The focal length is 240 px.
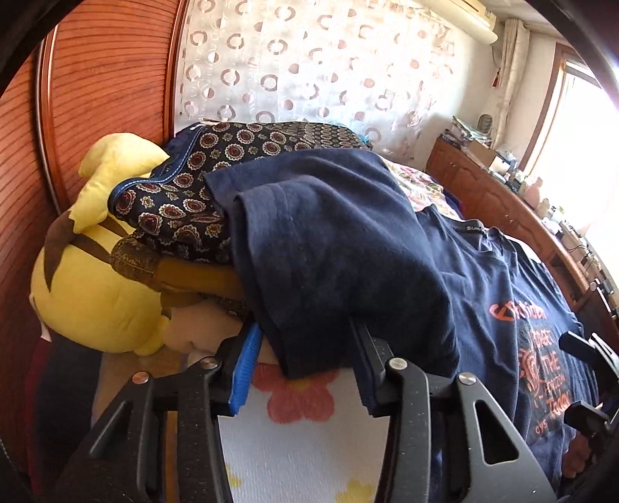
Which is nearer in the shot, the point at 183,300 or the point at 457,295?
the point at 183,300

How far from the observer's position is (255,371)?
0.123 m

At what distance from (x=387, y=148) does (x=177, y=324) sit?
209.7 cm

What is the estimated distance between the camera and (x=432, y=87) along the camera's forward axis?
1.365 metres

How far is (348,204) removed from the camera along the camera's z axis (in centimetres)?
11.0

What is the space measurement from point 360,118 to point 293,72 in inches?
25.37

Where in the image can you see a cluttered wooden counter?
[503, 194]

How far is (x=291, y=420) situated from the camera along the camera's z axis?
0.107 m

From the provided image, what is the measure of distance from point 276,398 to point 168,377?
66 mm

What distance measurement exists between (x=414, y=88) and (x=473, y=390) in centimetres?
212.8

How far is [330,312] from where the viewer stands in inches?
4.07

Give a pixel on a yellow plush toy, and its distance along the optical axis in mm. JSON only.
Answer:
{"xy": [97, 279], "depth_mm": 208}

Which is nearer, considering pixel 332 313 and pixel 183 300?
pixel 332 313

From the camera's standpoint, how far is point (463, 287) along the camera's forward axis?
20.5 cm

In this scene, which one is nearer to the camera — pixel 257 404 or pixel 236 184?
pixel 257 404

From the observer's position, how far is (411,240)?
110 millimetres

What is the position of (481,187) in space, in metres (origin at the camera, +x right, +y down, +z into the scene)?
(1.292, -0.527, 1.301)

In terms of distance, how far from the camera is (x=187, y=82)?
51.14 inches

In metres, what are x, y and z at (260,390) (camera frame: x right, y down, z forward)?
(-0.023, 0.071, 0.115)
